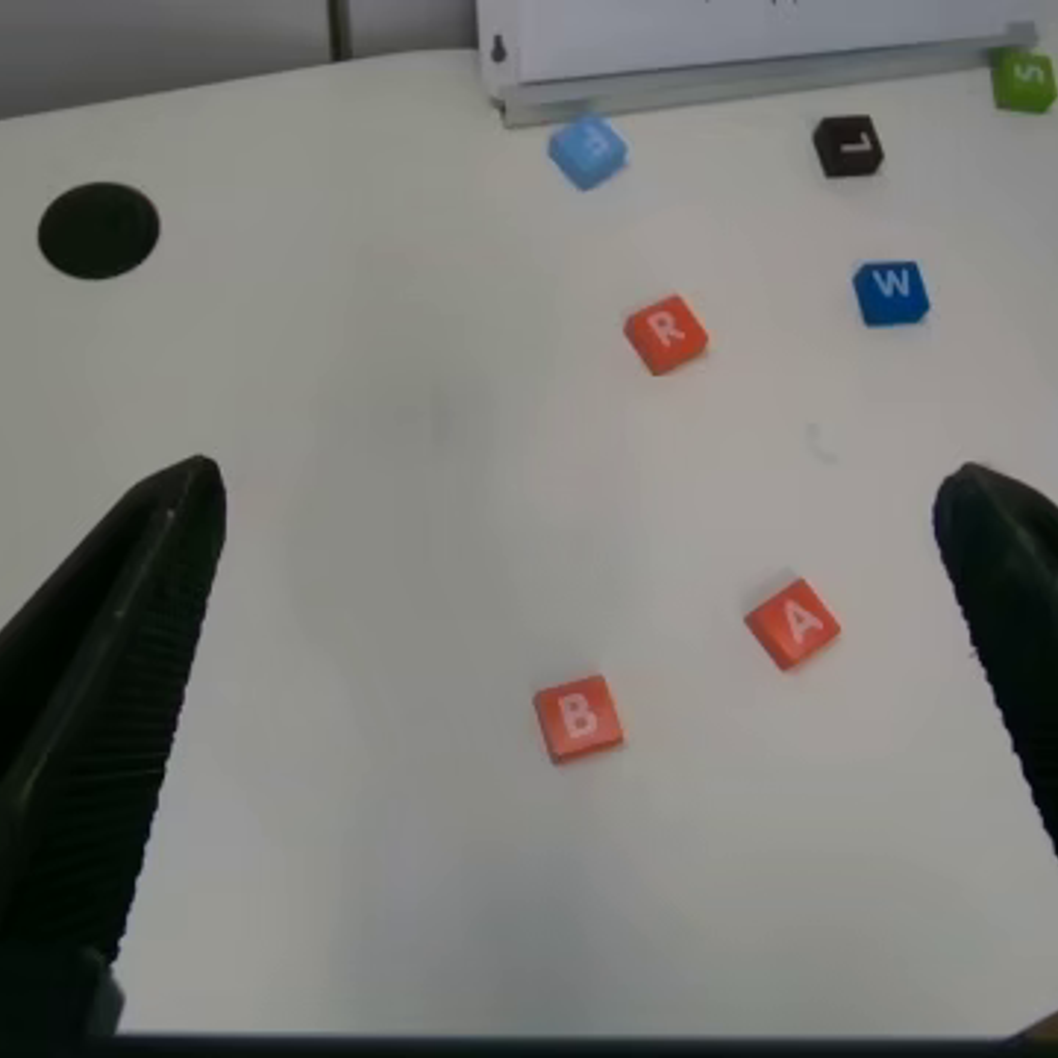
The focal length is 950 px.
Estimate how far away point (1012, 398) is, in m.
0.49
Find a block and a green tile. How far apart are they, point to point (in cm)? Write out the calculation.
Block: at (580, 718), depth ≈ 39.5 cm
Green tile: at (1024, 69), depth ≈ 54.9 cm
Offset across the image ≈ 44.2 cm
Depth offset = 54.9 - 39.5 = 15.4 cm
Total distance = √(offset across the image² + depth offset²) = √(44.2² + 15.4²) = 46.8 cm
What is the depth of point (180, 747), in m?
0.39
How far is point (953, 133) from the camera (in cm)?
54.8
